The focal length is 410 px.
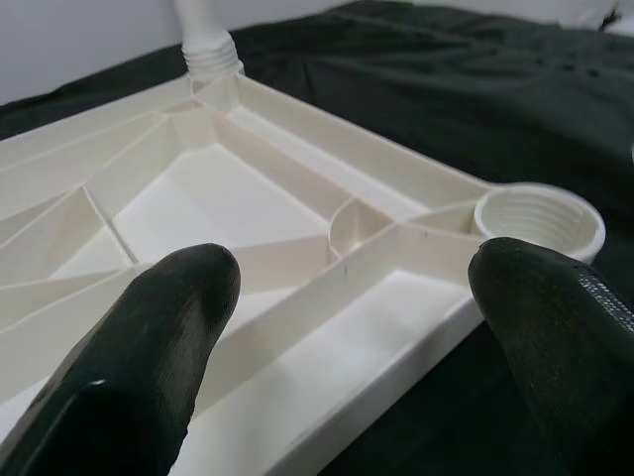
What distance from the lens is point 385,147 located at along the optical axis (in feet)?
0.780

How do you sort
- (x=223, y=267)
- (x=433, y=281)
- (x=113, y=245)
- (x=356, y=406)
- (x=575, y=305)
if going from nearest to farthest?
(x=575, y=305) → (x=223, y=267) → (x=356, y=406) → (x=433, y=281) → (x=113, y=245)

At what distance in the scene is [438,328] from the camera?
0.151 m

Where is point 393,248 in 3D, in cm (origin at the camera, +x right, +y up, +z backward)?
(3.4, -0.7, -18.7)

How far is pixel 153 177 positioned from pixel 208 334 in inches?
9.75

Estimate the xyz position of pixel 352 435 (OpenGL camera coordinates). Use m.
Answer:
(0.011, -0.073, -0.144)

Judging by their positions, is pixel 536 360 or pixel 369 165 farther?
pixel 369 165

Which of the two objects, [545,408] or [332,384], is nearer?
[545,408]

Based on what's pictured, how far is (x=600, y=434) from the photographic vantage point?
2.39 inches

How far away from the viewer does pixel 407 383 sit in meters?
0.155

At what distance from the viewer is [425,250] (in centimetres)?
18.4

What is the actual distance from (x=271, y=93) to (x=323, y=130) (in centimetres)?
6.5

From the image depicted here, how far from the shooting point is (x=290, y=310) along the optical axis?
166 mm

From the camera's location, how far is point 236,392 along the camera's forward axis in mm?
156

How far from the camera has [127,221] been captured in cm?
26.2

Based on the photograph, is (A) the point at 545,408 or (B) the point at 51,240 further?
(B) the point at 51,240

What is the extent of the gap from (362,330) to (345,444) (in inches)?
1.70

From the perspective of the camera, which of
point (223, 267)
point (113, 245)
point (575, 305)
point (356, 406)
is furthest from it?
point (113, 245)

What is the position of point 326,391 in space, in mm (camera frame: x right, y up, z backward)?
(2, -57, -145)

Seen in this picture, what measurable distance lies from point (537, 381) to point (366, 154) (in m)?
0.195

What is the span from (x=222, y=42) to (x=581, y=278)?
1.118 feet

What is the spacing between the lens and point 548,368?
0.235 feet

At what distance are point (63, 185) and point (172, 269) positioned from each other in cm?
25.9
